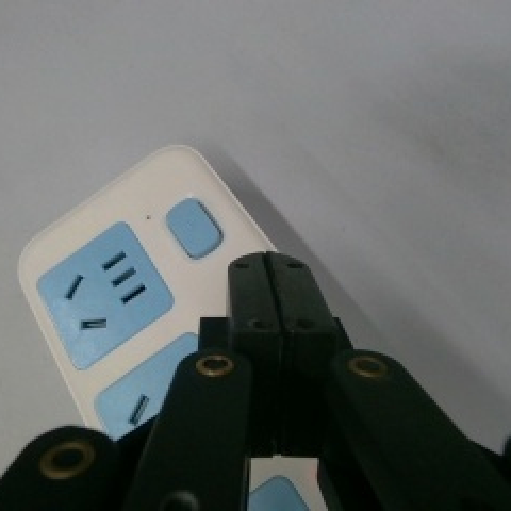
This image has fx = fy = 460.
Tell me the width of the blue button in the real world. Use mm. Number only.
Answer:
12
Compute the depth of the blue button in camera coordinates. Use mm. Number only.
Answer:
136
